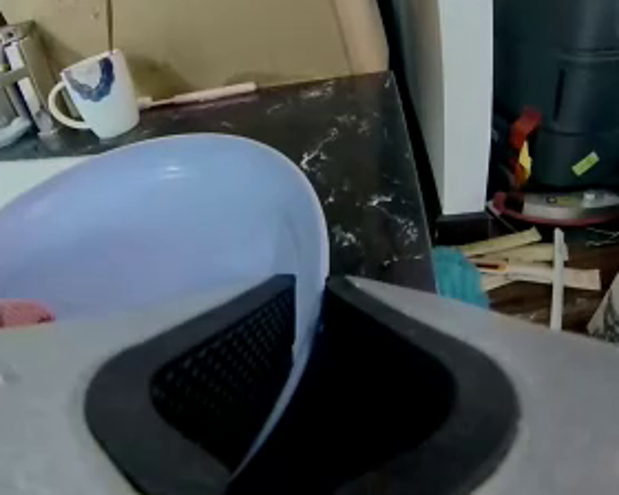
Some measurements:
How far away does the plate @ (133, 217) sit from the point where this was shot, in m? If something is missing from the image, reply "skip". -> 0.210 m
Which of the two, the surface at (354, 290) or the surface at (164, 336), is further from the camera? -> the surface at (354, 290)
